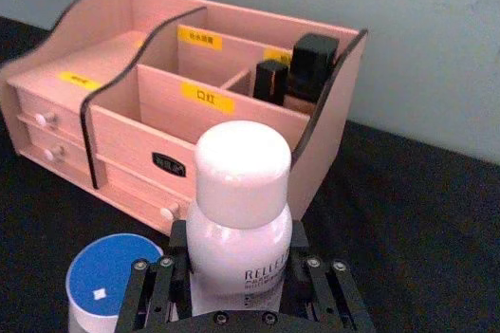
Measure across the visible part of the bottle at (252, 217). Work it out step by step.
Real size ≈ 3.9 cm
Endpoints: (187, 218), (290, 217)
Apparent size = √((290 - 187)² + (218 - 217)²) = 103 px
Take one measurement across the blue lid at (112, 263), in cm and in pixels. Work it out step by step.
Real size ≈ 5.0 cm
Endpoints: (80, 308), (134, 234)
Apparent size = √((134 - 80)² + (308 - 234)²) = 92 px
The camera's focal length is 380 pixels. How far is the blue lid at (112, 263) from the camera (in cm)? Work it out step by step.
Distance = focal length × real size / apparent size = 380 × 5.0 / 92 = 20.7 cm
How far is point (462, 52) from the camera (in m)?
0.377
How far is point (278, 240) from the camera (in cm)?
13.4
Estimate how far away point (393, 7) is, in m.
0.391
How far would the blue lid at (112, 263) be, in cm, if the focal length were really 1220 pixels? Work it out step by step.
Distance = focal length × real size / apparent size = 1220 × 5.0 / 92 = 66.3 cm
